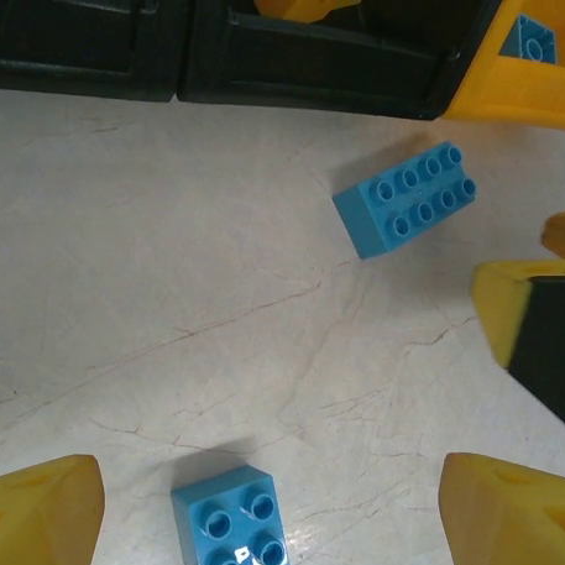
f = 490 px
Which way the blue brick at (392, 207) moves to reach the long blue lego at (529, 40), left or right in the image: right.
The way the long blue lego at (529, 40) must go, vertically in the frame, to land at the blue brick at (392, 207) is down.
